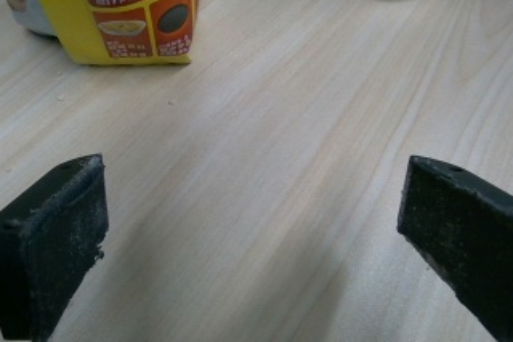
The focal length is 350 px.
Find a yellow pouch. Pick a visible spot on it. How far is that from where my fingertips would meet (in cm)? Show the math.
Where the fingertips would meet: at (254, 169), depth ≈ 11.2 cm
Yellow pouch: at (119, 0), depth ≈ 10.4 cm
Ahead = object depth − fingertip depth = 10.4 − 11.2 = -0.8 cm
Right of the fingertips ≈ -4.1 cm
Down from the fingertips ≈ -5.1 cm
Total distance = √(ahead² + right² + down²) = √((-0.8)² + (-4.1)² + (-5.1)²) = 6.6 cm
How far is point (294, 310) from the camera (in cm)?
10.5
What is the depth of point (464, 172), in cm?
7.9
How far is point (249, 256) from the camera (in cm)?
11.2
